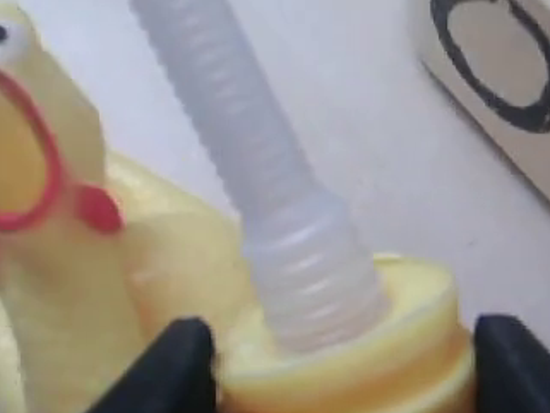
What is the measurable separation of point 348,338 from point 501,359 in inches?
0.72

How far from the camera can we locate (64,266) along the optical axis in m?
0.18

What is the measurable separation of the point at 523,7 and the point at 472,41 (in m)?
0.04

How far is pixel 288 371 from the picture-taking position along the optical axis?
0.10 m

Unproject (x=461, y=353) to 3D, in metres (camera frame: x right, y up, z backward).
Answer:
(0.024, -0.019, -0.107)

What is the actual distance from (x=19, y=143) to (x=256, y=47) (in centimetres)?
17.0

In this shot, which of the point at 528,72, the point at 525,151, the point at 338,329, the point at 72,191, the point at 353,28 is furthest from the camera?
the point at 353,28

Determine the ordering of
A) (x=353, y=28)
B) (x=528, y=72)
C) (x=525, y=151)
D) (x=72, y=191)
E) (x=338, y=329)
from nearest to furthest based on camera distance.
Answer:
1. (x=338, y=329)
2. (x=72, y=191)
3. (x=528, y=72)
4. (x=525, y=151)
5. (x=353, y=28)

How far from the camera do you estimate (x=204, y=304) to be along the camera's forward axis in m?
0.21

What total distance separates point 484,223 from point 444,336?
0.20 metres

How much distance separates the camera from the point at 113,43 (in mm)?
331

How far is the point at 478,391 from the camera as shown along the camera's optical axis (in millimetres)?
108

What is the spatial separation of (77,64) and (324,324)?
248 millimetres

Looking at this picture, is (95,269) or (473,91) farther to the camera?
(473,91)

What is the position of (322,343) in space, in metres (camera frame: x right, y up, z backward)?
(0.006, -0.016, -0.102)

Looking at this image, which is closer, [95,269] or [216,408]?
[216,408]

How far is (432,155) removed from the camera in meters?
0.31

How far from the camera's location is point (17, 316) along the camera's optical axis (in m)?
0.18

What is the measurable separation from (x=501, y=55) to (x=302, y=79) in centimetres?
8.7

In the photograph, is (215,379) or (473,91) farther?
(473,91)

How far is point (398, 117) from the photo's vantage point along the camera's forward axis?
12.49 inches

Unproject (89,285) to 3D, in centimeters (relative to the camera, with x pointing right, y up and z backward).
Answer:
(-3.9, -1.6, -18.4)

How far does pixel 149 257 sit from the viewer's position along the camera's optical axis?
0.700 feet
